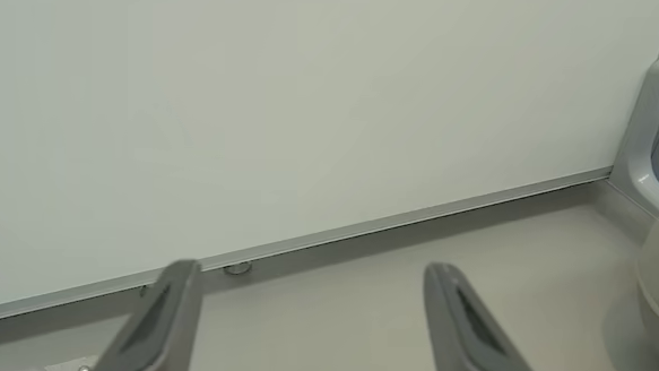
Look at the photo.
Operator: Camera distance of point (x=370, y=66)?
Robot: Roughly 586 mm from the viewpoint.
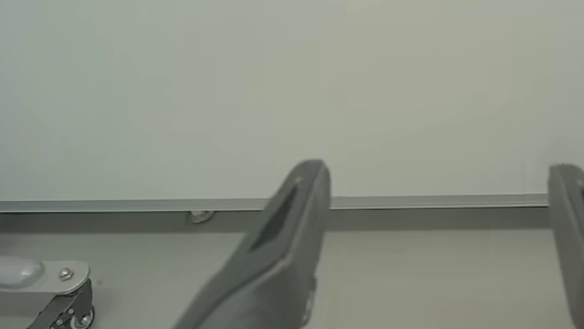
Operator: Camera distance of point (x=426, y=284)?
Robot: Roughly 668 mm from the viewpoint.
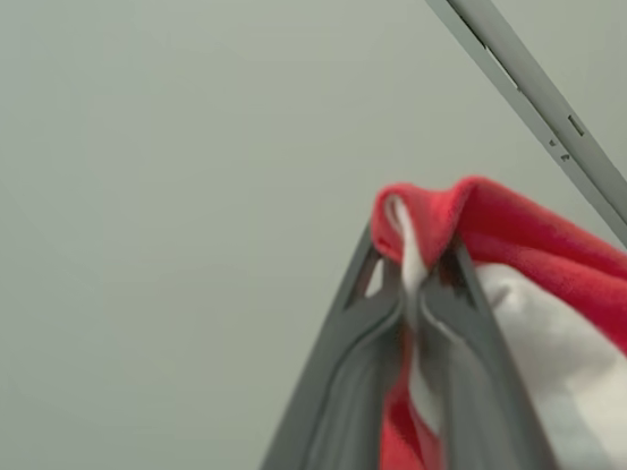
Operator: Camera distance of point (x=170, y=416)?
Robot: Roughly 492 mm from the viewpoint.
